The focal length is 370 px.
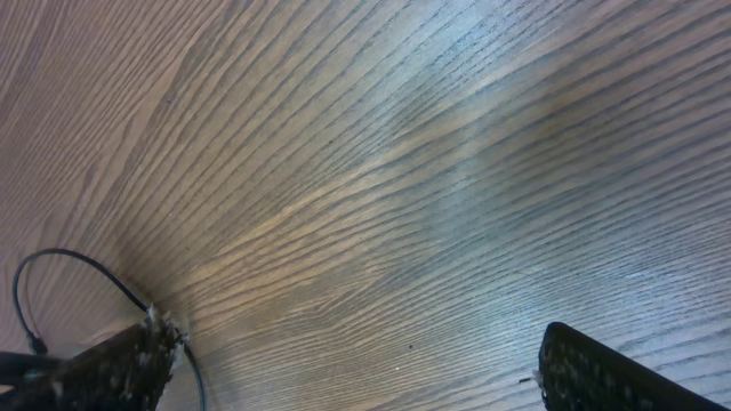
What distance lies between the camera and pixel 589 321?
20.7cm

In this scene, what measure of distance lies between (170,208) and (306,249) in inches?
4.81

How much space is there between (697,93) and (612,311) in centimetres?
11.5

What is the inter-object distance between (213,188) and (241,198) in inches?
0.98

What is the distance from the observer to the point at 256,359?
0.32 metres

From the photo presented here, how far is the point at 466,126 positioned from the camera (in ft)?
0.64

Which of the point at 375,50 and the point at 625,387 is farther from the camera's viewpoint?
the point at 375,50

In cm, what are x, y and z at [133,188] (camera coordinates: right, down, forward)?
(-18.8, -1.2, 30.1)

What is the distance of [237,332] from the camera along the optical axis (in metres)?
0.32

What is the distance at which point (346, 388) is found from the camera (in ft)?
0.97

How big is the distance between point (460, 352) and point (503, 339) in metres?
0.03

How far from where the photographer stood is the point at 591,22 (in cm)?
16.1

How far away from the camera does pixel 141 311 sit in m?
0.36

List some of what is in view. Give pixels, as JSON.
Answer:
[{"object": "thin black wire", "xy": [63, 251]}]

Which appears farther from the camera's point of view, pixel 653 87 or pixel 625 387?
pixel 653 87

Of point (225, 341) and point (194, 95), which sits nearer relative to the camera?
point (194, 95)

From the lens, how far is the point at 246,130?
0.797ft

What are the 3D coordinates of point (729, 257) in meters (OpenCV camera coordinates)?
(0.173, 0.025, 0.173)
